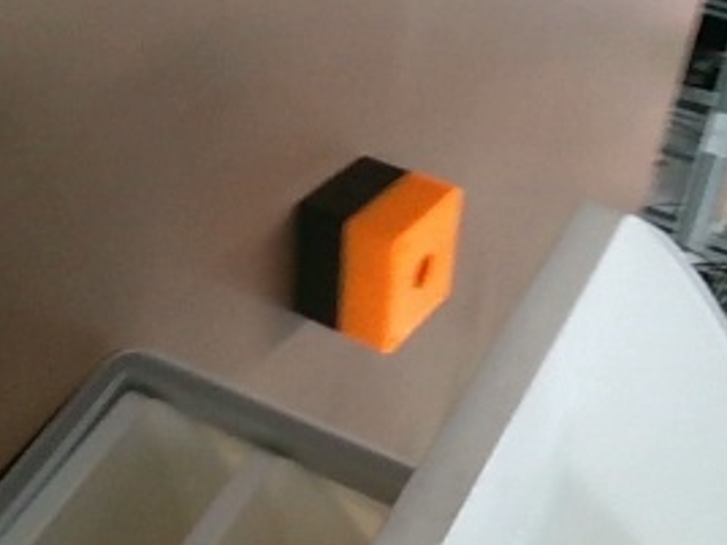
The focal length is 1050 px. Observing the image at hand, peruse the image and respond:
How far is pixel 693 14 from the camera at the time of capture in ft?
4.124

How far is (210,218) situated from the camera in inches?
19.79

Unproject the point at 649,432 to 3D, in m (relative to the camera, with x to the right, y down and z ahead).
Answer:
(0.082, 0.046, 0.299)

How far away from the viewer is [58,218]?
41.0cm

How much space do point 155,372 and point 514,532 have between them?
0.798ft

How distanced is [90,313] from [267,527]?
0.117 meters

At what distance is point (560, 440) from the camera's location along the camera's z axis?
26.3 cm

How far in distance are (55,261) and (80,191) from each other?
29 mm

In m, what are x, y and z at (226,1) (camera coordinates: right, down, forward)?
(-0.059, -0.116, 0.455)

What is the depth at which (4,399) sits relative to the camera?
0.420 m

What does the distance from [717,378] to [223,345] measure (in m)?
0.297

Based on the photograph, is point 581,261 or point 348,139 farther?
point 348,139

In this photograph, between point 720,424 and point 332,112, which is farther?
point 332,112

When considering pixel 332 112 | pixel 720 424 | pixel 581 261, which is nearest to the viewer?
pixel 581 261

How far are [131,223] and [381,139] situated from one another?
0.220 meters

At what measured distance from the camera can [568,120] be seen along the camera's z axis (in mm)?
955

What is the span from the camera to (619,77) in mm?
1055

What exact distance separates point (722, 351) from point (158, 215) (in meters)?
0.252

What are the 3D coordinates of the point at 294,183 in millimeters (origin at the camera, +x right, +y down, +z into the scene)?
(-36, -47, 559)

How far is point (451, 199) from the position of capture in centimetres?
59.5

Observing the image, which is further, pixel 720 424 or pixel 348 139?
pixel 348 139

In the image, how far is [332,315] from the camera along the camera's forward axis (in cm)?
59.9

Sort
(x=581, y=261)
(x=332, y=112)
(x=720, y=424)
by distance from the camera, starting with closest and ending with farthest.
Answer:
(x=581, y=261) < (x=720, y=424) < (x=332, y=112)
